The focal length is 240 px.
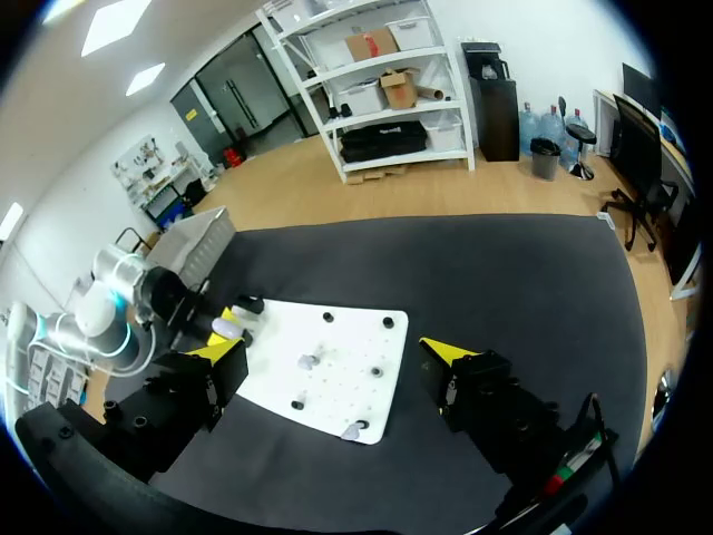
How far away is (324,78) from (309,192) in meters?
1.13

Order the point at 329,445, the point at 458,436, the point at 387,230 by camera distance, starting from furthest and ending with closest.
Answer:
the point at 387,230
the point at 329,445
the point at 458,436

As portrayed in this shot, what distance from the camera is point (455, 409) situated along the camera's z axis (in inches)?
2.62

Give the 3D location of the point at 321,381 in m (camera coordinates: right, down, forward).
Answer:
(-0.024, 0.144, 0.253)

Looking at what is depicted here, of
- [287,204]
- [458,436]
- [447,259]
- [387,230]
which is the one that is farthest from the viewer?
[287,204]

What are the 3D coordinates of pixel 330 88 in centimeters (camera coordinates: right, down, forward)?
(-9.9, -154.0, 170.5)

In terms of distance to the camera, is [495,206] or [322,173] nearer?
[495,206]

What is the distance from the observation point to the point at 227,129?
3.53m

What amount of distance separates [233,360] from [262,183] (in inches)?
124.39

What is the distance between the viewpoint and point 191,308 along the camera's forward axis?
1.016 ft

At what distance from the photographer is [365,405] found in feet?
0.71

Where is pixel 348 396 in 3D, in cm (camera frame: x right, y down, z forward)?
(0.7, 15.1, 23.1)

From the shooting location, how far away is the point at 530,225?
279 millimetres

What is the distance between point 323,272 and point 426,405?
0.818 ft

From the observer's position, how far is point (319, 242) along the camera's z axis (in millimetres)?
433

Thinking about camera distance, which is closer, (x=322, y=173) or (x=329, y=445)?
(x=329, y=445)

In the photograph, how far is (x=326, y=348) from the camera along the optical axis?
0.28 meters

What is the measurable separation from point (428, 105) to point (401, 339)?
1661mm

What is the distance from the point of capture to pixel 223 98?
3018 millimetres

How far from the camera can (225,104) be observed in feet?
10.22

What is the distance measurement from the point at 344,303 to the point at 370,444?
7.45 inches

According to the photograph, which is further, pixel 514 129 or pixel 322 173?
pixel 322 173

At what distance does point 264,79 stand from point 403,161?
288.0 cm
